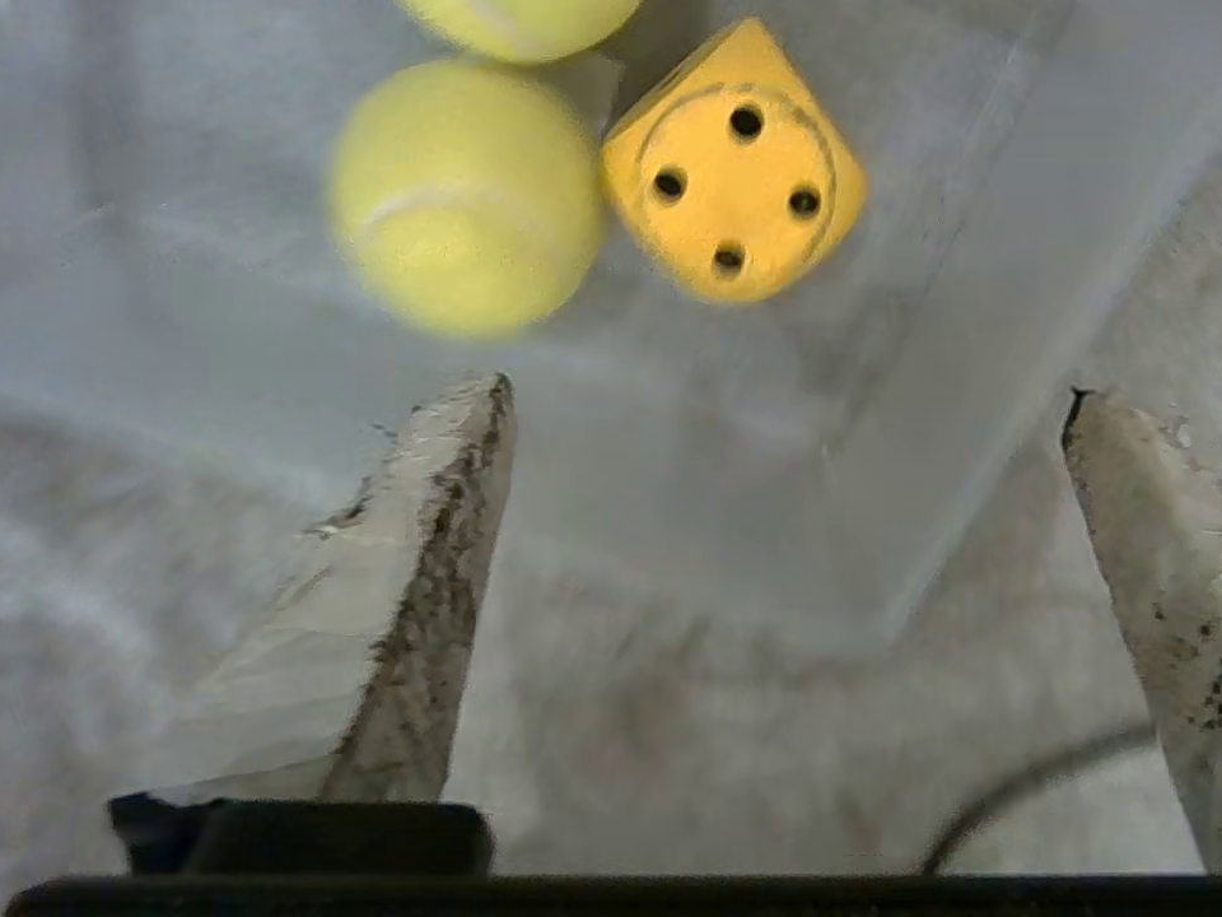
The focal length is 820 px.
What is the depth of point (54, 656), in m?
0.35
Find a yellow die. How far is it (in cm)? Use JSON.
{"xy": [735, 167], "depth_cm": 18.9}
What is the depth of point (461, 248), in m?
0.20
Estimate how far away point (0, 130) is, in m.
0.24
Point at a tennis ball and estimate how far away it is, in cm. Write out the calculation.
Pixel: (465, 199)
Endpoints: (331, 166), (604, 234)
Size in pixels = sqrt((604 - 331)^2 + (234 - 166)^2) = 281 px
True size: about 6.7 cm
Depth = focal length * true size / size in pixels = 820 * 6.7 / 281 = 19.6 cm
